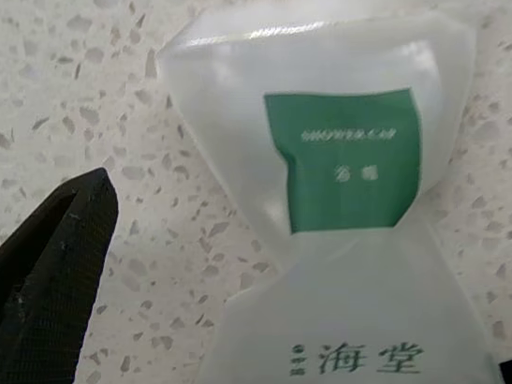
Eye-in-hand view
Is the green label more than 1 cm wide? yes
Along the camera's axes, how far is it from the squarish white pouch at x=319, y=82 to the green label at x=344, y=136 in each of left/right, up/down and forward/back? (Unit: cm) 0.4 cm to the right / 1.1 cm down / 0.5 cm back
